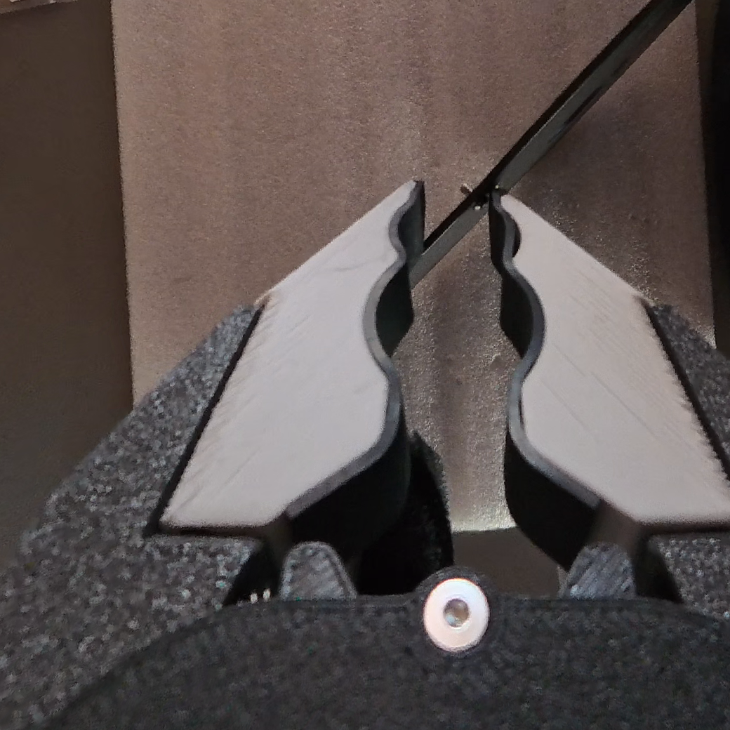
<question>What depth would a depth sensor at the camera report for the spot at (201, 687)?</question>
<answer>around 5.6 centimetres</answer>
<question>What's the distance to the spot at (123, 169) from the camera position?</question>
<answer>around 28.3 centimetres</answer>
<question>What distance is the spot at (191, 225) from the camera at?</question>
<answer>around 28.3 centimetres</answer>
